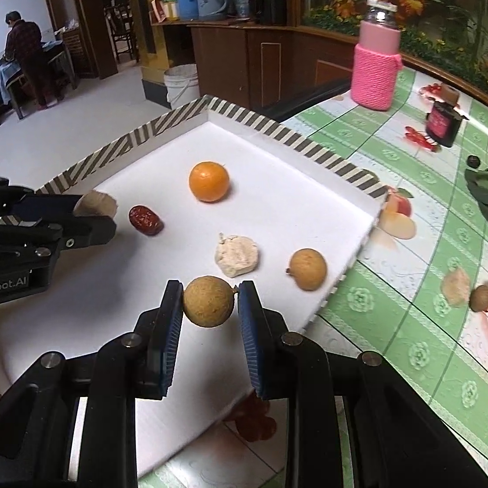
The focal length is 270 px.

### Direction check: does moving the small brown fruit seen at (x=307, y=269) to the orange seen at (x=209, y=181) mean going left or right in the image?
left

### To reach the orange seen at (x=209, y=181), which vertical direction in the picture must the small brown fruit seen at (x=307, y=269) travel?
up

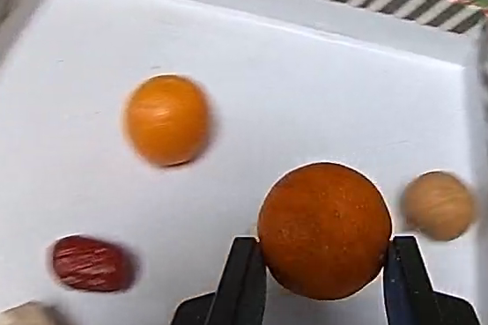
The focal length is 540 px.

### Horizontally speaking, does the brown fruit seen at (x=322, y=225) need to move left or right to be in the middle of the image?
left

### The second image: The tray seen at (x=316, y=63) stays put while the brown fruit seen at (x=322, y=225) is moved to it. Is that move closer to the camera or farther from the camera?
farther

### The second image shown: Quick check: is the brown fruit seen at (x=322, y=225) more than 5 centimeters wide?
no

